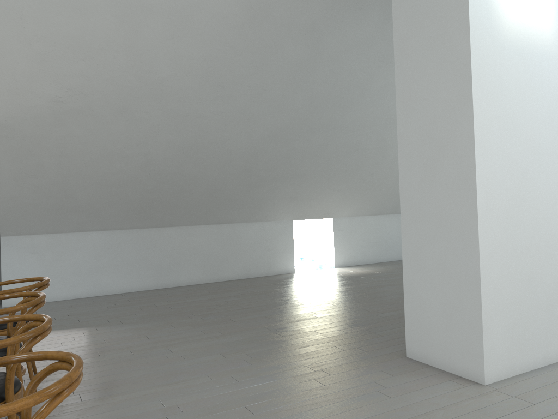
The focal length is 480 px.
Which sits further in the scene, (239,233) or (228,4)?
(239,233)

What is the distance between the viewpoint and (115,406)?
297 cm

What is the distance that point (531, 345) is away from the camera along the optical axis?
3323 mm

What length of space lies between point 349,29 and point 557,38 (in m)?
2.27

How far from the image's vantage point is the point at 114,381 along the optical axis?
3392 mm

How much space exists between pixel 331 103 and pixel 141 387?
4185mm

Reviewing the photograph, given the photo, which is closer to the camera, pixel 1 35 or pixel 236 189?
pixel 1 35

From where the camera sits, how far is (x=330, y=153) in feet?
23.3

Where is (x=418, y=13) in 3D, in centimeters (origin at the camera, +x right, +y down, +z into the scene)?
(101, -131, 350)

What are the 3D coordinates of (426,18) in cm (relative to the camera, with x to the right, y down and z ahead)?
(105, -125, 344)

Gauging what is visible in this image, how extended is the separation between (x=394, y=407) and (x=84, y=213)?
4.93 m

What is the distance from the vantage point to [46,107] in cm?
487

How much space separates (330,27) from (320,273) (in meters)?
4.31

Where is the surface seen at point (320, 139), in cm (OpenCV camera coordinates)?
(58, -78, 676)

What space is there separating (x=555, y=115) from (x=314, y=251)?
18567 millimetres

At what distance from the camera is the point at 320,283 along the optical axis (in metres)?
7.14

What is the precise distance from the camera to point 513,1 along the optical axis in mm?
3348

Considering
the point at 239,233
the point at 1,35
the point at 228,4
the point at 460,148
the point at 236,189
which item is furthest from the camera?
the point at 239,233

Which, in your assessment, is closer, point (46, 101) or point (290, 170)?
point (46, 101)

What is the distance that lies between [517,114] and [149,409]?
3.08 m

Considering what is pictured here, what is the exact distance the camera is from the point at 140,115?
17.6ft

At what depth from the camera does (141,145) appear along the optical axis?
18.8 ft

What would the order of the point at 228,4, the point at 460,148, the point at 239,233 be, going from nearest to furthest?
the point at 460,148 < the point at 228,4 < the point at 239,233
